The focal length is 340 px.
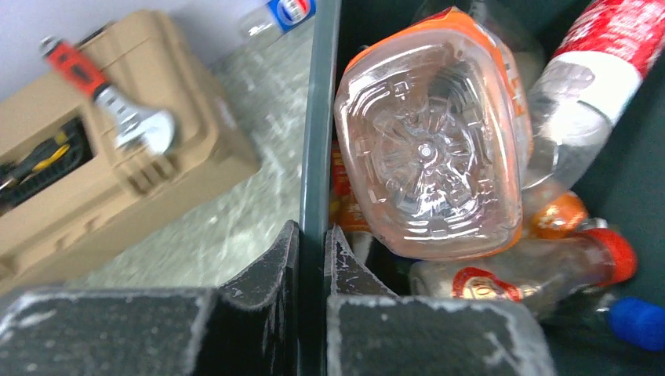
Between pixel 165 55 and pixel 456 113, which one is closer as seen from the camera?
pixel 456 113

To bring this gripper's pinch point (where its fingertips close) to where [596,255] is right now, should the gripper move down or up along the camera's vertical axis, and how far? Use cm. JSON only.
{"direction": "down", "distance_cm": 2.7}

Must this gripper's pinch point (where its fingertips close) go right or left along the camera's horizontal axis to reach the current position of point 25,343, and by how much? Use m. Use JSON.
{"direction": "left", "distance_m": 0.023}

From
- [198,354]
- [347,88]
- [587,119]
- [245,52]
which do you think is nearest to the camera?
[198,354]

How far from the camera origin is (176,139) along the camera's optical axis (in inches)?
15.34

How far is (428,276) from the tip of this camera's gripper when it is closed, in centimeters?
10.4

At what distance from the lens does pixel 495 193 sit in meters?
0.141

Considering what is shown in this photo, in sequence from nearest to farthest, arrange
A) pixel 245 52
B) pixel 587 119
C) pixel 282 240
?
1. pixel 282 240
2. pixel 587 119
3. pixel 245 52

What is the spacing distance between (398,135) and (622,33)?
18.7cm

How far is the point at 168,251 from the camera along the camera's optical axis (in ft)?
1.974

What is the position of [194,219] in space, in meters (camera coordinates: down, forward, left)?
(0.053, 0.602, 0.244)

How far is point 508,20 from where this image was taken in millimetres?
262

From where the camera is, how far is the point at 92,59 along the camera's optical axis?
16.77 inches

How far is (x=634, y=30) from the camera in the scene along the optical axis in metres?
0.211

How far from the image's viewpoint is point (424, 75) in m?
0.133

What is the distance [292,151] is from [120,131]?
26.5 centimetres

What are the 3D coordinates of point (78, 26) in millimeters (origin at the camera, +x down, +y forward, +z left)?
(-235, 480, 363)

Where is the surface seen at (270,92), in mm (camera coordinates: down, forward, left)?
(-178, 617, 112)

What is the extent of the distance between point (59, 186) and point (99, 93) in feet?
0.404

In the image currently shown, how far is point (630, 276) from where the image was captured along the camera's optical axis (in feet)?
0.759

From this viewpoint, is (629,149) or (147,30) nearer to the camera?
(629,149)

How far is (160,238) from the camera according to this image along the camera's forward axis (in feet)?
2.000

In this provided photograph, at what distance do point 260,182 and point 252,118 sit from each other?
0.395ft

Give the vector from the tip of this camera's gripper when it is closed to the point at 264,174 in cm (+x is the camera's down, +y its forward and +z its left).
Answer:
(-4.5, 44.1, 11.0)

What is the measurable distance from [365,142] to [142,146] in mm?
342

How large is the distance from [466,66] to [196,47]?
59.9cm

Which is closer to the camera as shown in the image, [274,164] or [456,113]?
[456,113]
